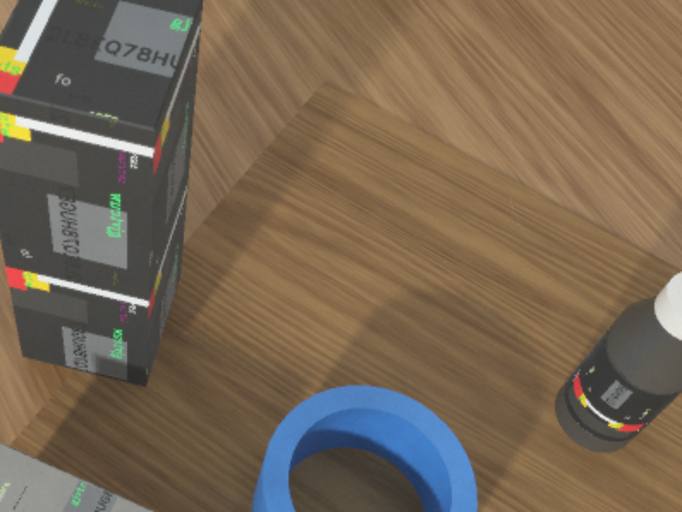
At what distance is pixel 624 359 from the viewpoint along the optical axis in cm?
48.5

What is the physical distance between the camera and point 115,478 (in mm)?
489

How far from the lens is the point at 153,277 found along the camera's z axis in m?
0.443

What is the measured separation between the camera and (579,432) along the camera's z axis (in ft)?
1.771

